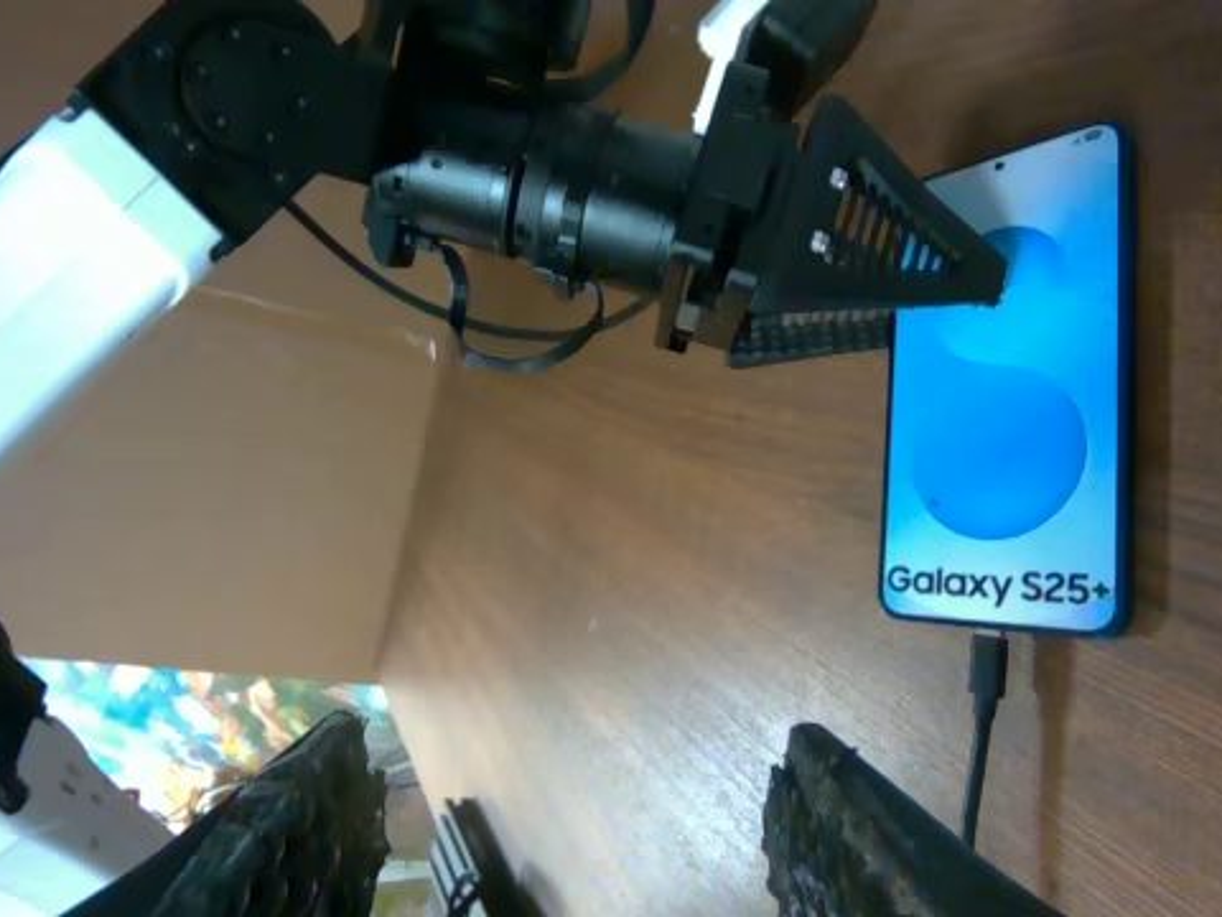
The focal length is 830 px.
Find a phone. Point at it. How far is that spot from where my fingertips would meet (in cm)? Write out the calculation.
Where the fingertips would meet: at (578, 759), depth ~ 9.5 cm
Phone: at (1009, 380), depth ~ 26.8 cm
Forward = object depth - fingertip depth = 26.8 - 9.5 = 17.3 cm
Right of the fingertips ~ 14.0 cm
Down from the fingertips ~ -5.9 cm
Straight-line distance = sqrt(forward**2 + right**2 + down**2) = sqrt(17.3**2 + 14.0**2 + (-5.9)**2) = 23.0 cm
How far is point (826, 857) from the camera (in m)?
0.078
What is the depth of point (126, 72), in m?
0.220
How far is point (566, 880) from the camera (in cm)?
48.5
